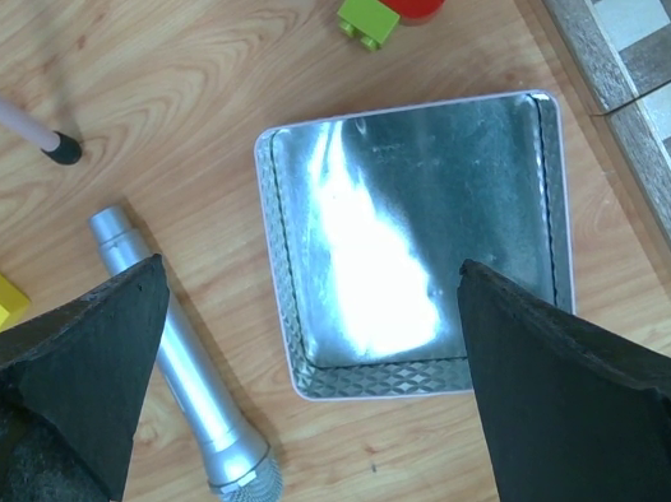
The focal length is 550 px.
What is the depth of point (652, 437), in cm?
6.5
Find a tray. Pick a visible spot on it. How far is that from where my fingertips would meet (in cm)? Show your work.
Where the fingertips would meet: pixel (311, 271), depth ≈ 14.9 cm
Tray: pixel (277, 227), depth ≈ 36.1 cm
Forward = object depth − fingertip depth = 36.1 − 14.9 = 21.2 cm
Right of the fingertips ≈ -2.4 cm
Down from the fingertips ≈ -0.4 cm
Straight-line distance = √(forward² + right² + down²) = √(21.2² + (-2.4)² + (-0.4)²) = 21.3 cm
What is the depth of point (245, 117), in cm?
36.8
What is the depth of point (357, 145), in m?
0.358
